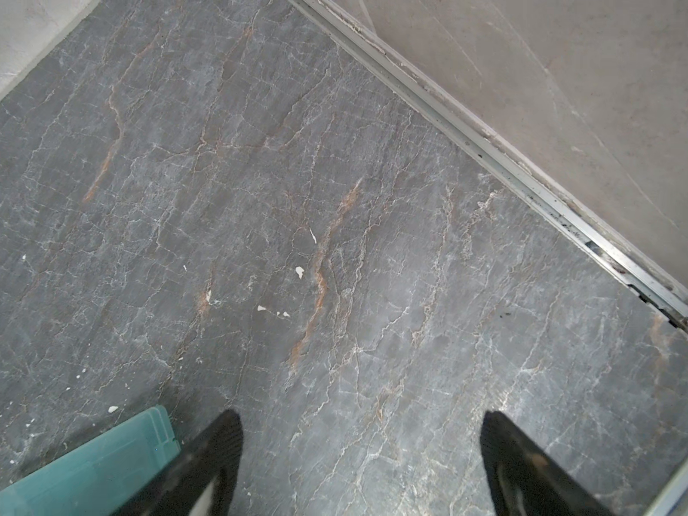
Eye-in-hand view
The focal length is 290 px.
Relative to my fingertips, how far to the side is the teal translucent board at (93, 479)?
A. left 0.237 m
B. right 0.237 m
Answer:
A.
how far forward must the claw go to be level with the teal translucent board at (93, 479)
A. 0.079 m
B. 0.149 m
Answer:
A.
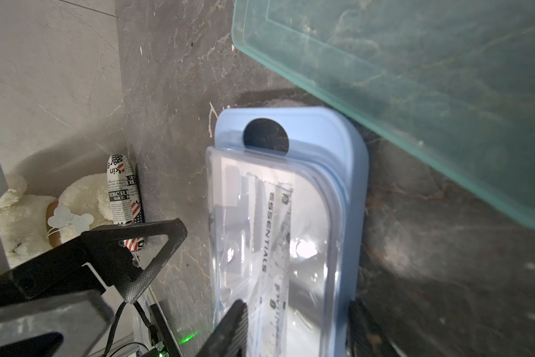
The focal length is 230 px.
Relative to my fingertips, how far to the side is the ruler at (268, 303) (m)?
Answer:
left 0.016 m
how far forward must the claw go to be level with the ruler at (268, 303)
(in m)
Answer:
0.012 m
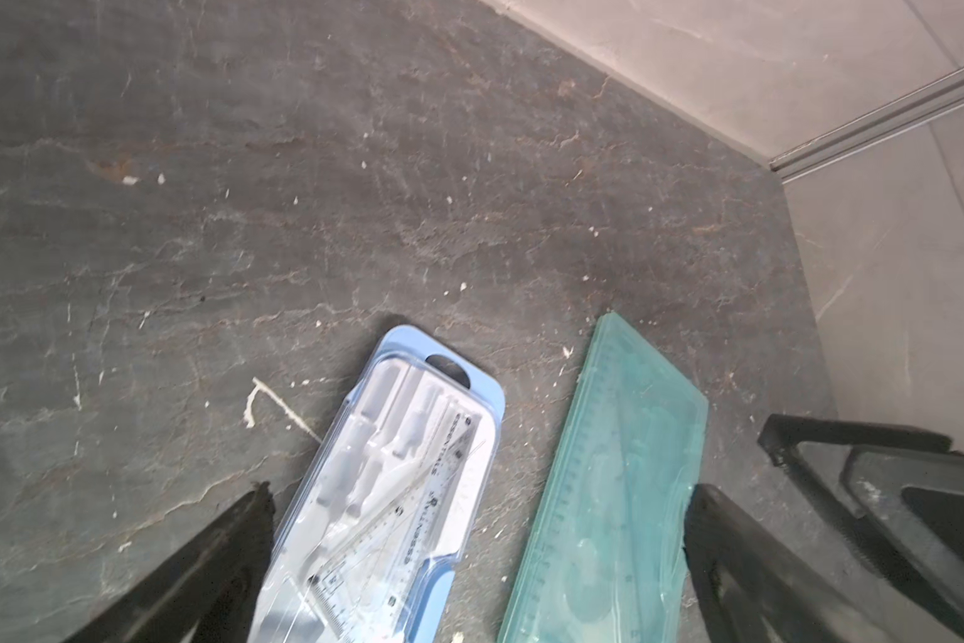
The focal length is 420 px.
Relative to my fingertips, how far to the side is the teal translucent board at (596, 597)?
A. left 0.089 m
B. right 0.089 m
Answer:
B.
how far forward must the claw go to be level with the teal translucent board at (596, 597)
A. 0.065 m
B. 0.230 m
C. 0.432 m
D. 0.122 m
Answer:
D.
